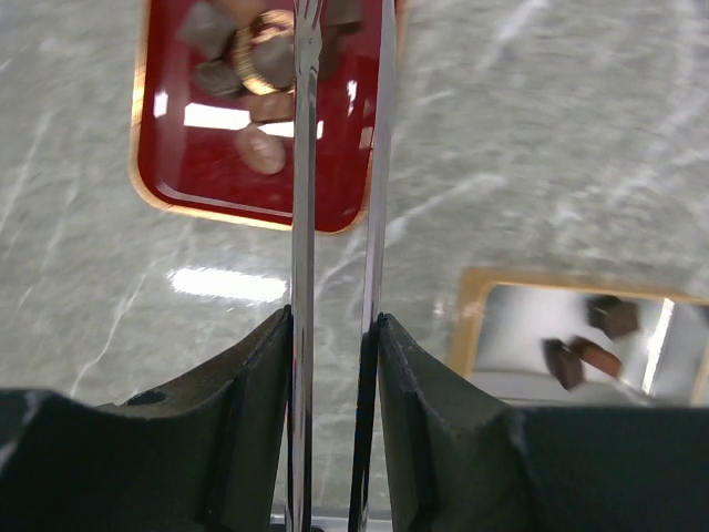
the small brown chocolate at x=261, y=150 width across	2.6 cm.
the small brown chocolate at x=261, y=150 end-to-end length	3.7 cm.
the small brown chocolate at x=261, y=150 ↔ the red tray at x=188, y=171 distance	6.1 cm.
